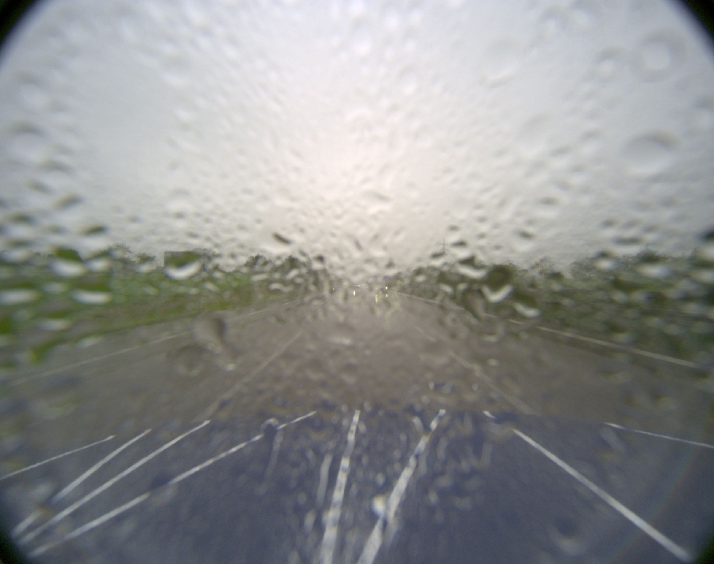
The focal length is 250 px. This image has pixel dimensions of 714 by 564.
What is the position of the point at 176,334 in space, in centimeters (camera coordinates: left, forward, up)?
(636, 877, -174)

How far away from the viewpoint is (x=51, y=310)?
12.7m

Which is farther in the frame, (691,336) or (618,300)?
(618,300)

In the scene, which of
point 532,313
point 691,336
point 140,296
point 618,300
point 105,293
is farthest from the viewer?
point 105,293

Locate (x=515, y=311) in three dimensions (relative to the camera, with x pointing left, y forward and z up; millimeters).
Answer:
(-6555, 10477, -1131)

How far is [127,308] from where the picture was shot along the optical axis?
50.7 ft

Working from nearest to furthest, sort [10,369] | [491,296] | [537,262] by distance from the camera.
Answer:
[10,369], [491,296], [537,262]

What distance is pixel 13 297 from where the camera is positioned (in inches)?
707

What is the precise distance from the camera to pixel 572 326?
7884 mm

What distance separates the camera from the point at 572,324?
7934 mm

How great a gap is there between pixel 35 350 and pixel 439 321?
12.6m

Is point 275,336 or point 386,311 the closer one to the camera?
point 275,336

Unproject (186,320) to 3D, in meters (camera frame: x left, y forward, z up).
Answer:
(8.84, 12.86, -1.84)

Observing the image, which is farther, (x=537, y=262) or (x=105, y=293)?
(x=537, y=262)

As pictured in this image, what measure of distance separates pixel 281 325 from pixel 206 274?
11.0m

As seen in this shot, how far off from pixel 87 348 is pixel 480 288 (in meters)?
16.3

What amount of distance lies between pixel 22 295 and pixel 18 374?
22.1m

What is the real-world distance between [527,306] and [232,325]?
39.6ft

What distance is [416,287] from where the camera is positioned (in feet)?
103

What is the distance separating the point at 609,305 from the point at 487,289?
623 centimetres

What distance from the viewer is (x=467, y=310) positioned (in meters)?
14.6

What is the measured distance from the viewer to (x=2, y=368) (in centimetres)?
560

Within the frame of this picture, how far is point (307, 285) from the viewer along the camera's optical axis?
68.5 metres
